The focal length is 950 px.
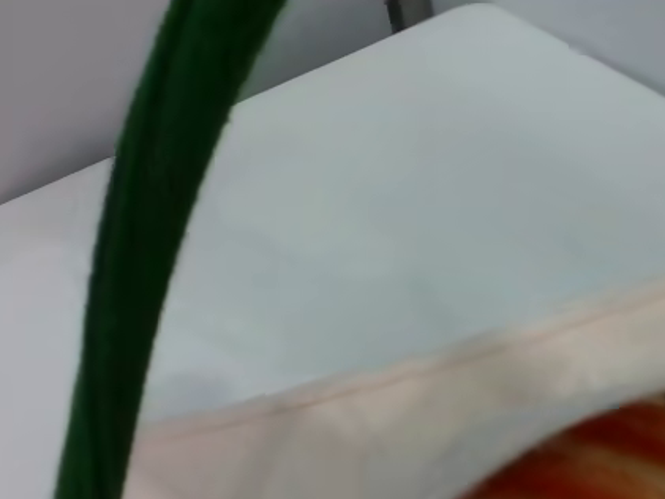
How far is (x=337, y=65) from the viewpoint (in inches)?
29.00

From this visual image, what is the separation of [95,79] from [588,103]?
13.44 inches

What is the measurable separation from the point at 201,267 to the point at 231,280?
26mm

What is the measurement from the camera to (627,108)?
23.31 inches

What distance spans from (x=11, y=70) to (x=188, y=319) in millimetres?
247

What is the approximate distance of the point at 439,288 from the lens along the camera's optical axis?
0.50 metres

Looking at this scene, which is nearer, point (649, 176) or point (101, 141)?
point (649, 176)

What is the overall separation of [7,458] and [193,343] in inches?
4.29

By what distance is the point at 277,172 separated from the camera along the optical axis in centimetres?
62.9

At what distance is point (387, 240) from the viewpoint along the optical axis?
54.5 centimetres

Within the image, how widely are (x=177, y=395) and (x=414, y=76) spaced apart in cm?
31.8

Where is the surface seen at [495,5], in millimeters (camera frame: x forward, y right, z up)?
(750, 125, 188)

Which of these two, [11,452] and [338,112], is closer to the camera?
[11,452]

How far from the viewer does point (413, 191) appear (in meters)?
0.58

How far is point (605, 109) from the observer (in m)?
0.60

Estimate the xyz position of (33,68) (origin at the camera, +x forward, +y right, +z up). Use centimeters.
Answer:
(66.5, -20.5, 12.4)

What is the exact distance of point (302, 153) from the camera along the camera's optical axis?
642 mm

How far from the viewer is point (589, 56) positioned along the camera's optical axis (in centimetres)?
66.0

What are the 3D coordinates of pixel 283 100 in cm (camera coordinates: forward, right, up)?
(70.9, -3.6, 11.0)

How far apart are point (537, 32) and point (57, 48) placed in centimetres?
33.9
